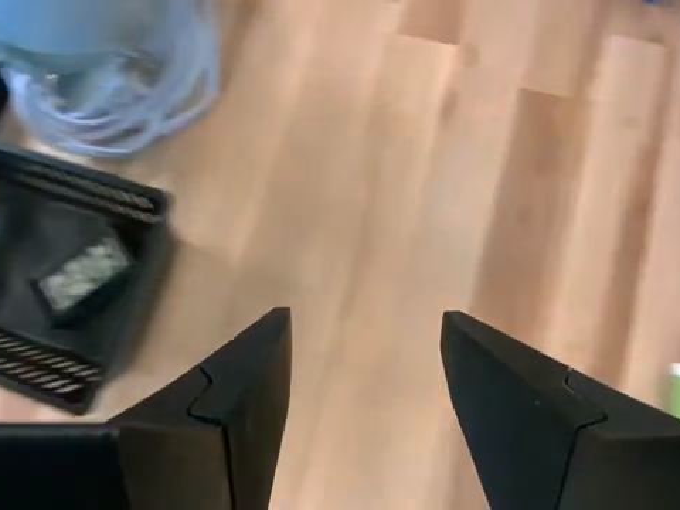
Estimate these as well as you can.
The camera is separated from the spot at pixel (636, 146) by 0.274 meters.
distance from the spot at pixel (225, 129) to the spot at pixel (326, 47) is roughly 0.083 meters
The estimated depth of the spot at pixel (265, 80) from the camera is 0.291 meters.
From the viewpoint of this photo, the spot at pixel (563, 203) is 0.269 meters away.
